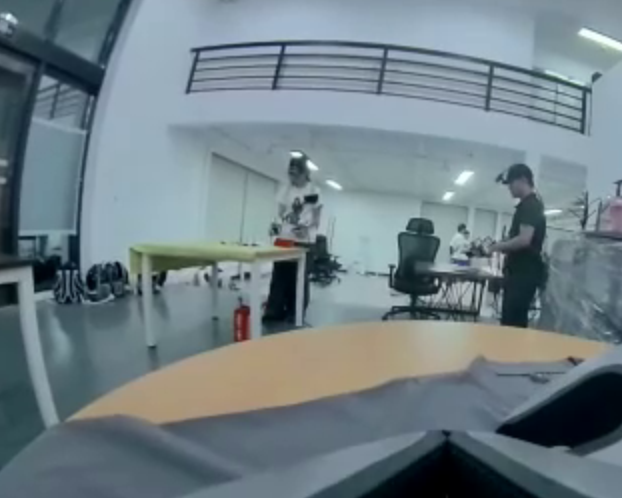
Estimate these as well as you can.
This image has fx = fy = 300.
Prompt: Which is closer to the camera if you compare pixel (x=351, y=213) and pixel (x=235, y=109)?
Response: Pixel (x=235, y=109) is nearer the lens.

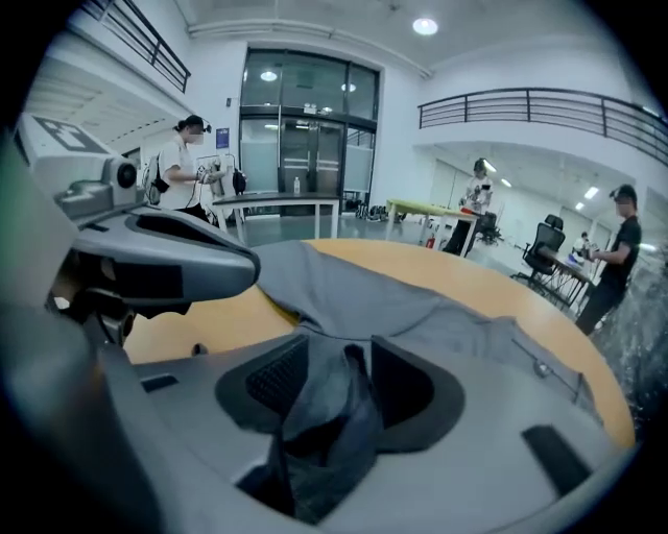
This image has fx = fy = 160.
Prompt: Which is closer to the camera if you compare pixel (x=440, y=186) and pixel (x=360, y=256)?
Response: Pixel (x=360, y=256) is nearer the lens.

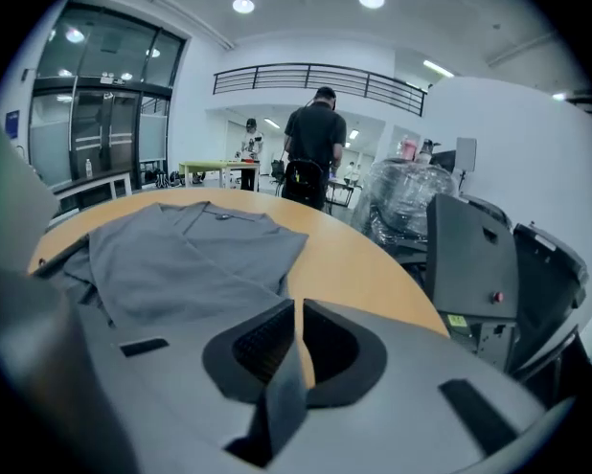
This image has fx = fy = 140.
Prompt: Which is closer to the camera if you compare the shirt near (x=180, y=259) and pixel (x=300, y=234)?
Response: The shirt near (x=180, y=259) is nearer the lens.

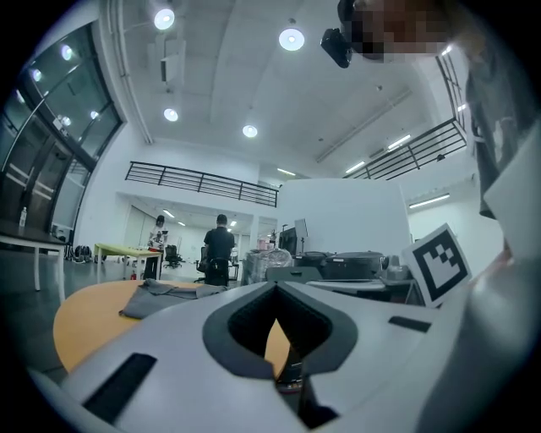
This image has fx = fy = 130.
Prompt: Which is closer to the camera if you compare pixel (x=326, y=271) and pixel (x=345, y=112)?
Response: Pixel (x=326, y=271) is nearer the lens.

